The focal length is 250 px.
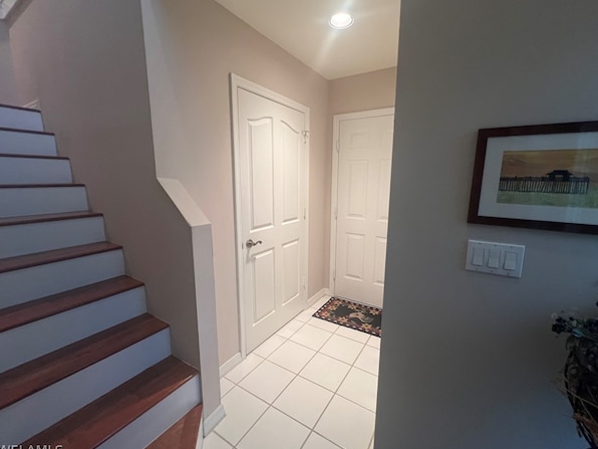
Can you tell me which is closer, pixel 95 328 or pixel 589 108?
pixel 589 108

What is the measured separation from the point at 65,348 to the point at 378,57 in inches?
117

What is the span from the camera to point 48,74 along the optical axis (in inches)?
81.3

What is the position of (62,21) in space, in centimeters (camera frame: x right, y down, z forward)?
(-167, -144, 179)

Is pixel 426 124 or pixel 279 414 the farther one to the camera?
pixel 279 414

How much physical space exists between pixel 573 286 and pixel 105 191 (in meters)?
2.47

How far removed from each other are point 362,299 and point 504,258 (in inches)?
85.7

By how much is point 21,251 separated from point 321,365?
212cm

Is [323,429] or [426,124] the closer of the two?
[426,124]

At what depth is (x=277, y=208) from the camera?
2.24 metres

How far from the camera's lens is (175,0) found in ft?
4.40

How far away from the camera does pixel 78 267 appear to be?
5.09 ft

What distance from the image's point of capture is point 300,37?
1886 millimetres

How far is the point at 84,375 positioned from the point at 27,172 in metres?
1.66

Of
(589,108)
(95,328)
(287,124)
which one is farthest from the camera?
(287,124)

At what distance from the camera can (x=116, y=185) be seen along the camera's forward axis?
5.43ft

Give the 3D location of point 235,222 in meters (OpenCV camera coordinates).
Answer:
(-0.47, -0.02, 1.86)

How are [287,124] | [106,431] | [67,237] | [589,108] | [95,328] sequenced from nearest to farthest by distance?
[589,108], [106,431], [95,328], [67,237], [287,124]

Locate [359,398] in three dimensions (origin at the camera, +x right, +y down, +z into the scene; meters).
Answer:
(0.41, 1.16, 1.68)

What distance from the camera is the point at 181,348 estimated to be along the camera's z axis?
1502mm

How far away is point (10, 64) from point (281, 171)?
10.5 ft

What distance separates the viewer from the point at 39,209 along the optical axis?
1.81 metres

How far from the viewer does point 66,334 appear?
52.5 inches
